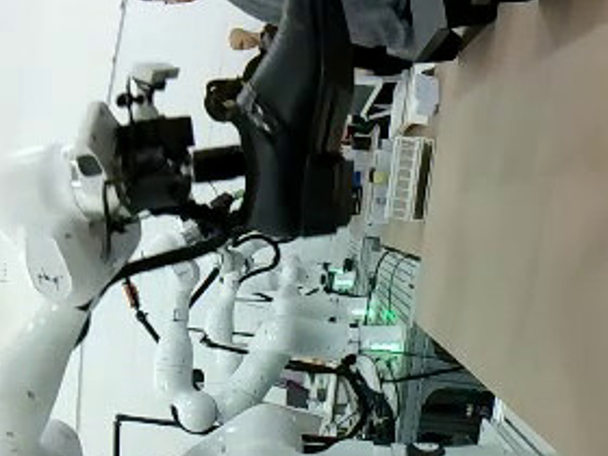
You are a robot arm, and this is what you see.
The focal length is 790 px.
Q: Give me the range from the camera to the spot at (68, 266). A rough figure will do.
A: roughly 80 cm
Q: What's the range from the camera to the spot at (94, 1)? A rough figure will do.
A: roughly 474 cm
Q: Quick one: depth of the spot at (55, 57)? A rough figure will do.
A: roughly 472 cm
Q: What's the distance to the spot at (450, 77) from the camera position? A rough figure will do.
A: roughly 120 cm
